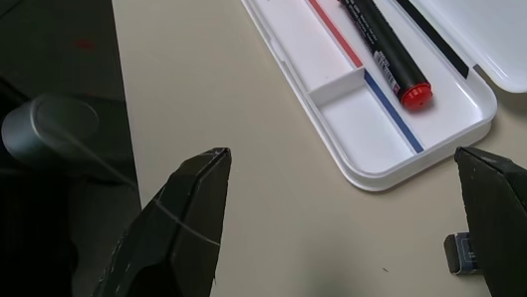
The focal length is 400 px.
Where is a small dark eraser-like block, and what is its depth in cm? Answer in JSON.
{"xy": [461, 258], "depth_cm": 16.3}
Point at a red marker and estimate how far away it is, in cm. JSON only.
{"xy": [405, 79], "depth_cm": 20.7}
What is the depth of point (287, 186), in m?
0.204
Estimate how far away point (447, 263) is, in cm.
17.6
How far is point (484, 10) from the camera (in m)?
0.205
